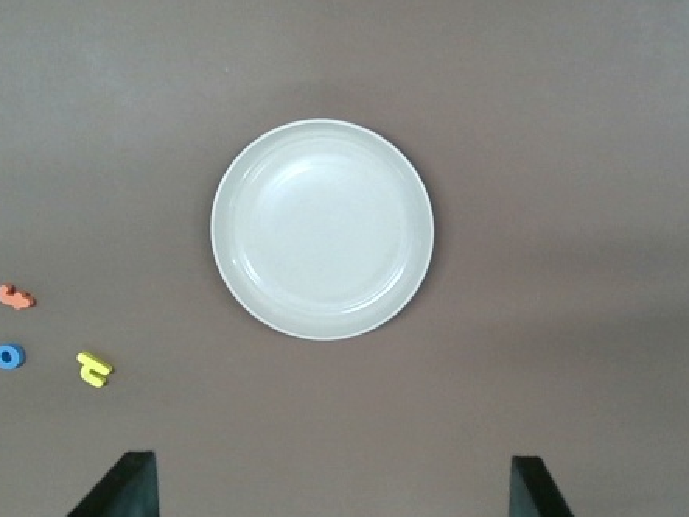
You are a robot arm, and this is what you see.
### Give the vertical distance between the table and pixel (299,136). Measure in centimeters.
1.6 cm

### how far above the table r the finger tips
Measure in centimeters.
40.0 cm

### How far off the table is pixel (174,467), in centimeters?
0.0 cm

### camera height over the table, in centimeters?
55.0 cm

